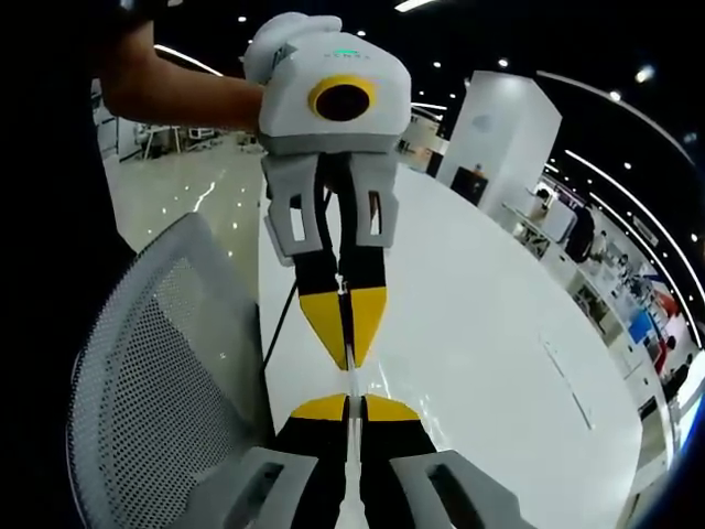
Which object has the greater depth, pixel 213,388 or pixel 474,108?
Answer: pixel 474,108
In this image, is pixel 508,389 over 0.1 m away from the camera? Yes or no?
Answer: yes
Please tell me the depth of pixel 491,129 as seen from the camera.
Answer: 1.89 m
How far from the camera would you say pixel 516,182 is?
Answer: 2.06 m
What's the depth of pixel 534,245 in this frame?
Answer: 3.12 m
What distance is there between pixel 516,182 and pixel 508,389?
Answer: 2.77 m
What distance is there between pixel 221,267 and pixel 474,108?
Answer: 3.29 m
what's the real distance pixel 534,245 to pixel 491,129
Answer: 2.28 m
